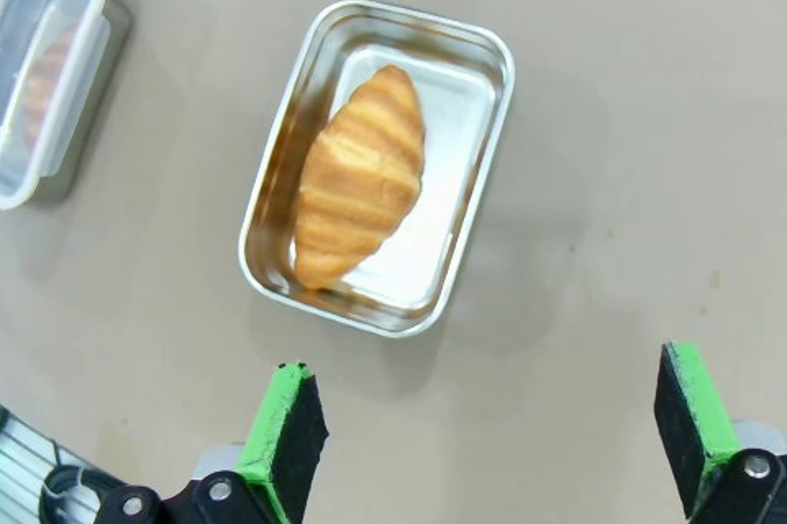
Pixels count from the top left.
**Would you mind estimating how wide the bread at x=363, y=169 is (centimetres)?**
Something like 7.0 centimetres.

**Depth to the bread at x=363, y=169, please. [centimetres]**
Approximately 33.6 centimetres.

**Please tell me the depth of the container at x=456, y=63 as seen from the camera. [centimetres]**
It's roughly 38.3 centimetres from the lens.

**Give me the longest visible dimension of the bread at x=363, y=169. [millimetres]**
About 118 millimetres.

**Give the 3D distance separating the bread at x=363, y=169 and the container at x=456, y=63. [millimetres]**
roughly 103 millimetres

